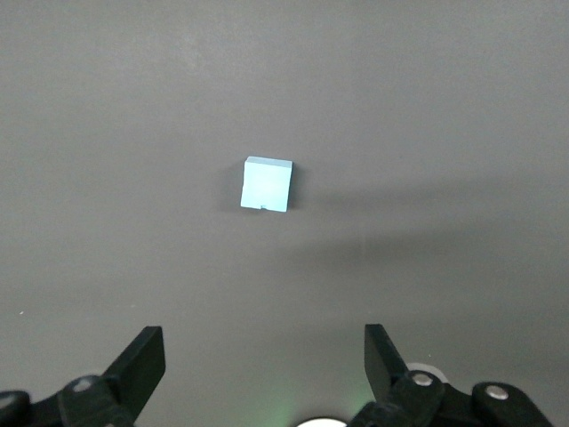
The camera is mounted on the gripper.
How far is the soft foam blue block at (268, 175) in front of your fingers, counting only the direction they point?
28.7 cm
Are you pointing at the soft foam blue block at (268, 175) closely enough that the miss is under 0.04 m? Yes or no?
no
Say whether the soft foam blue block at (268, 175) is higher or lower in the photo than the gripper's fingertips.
higher
